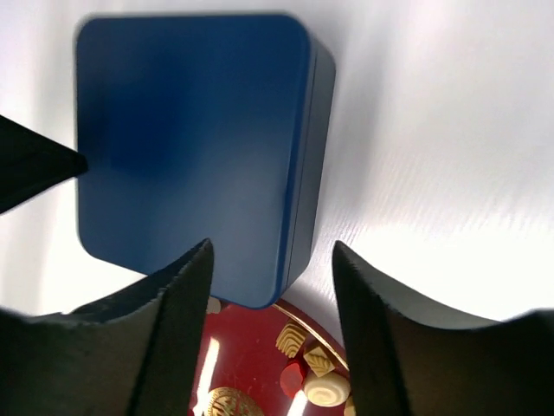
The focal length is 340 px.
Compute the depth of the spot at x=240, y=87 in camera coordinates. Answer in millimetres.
203 millimetres.
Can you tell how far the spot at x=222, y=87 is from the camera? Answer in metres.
0.206 metres.
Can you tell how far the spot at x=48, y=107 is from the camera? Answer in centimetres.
35.6 centimetres.
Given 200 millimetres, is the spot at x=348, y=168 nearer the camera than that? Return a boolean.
False
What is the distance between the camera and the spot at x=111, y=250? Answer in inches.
10.4 inches.
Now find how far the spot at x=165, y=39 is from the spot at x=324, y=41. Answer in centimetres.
10.8 centimetres.
